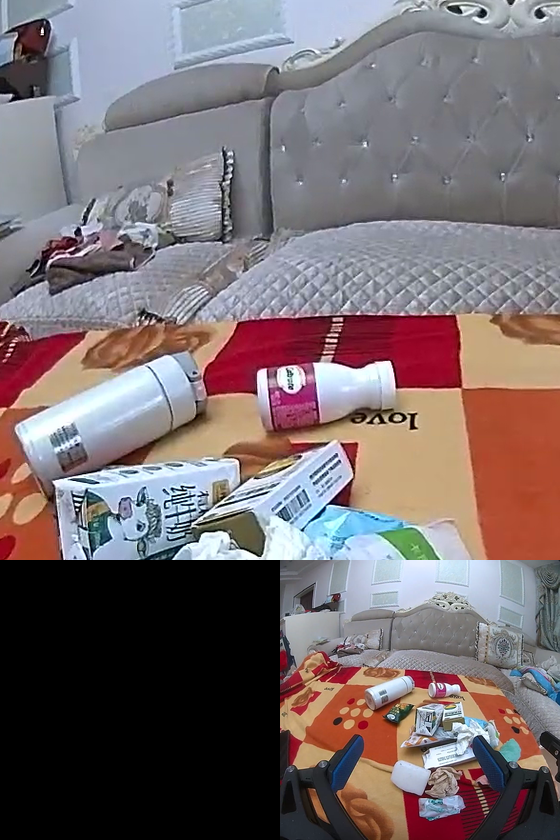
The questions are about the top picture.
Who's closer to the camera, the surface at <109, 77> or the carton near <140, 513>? The carton near <140, 513>.
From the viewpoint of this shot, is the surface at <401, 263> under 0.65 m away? No.
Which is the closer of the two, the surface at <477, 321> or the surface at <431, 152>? The surface at <477, 321>.
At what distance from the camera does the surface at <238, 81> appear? 1.99 m.
